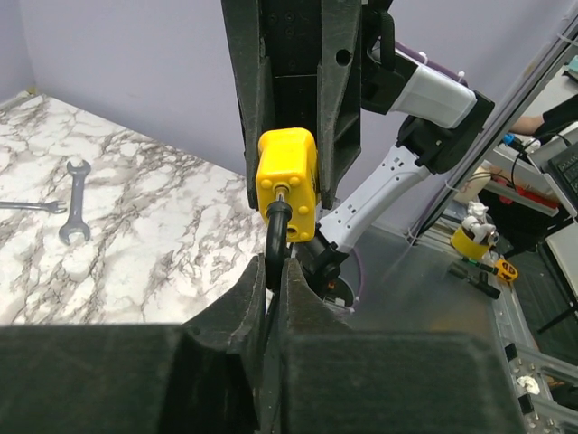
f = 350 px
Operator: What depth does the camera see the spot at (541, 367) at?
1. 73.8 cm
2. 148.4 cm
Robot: 1
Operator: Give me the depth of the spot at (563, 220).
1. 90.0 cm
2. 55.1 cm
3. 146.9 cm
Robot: 3
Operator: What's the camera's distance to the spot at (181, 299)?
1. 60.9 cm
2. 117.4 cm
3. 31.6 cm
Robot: 1
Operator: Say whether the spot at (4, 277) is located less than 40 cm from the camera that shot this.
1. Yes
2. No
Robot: 2
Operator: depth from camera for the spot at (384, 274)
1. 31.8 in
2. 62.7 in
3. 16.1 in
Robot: 1
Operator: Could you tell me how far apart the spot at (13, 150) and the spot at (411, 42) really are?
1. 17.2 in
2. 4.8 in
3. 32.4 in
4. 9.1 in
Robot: 3
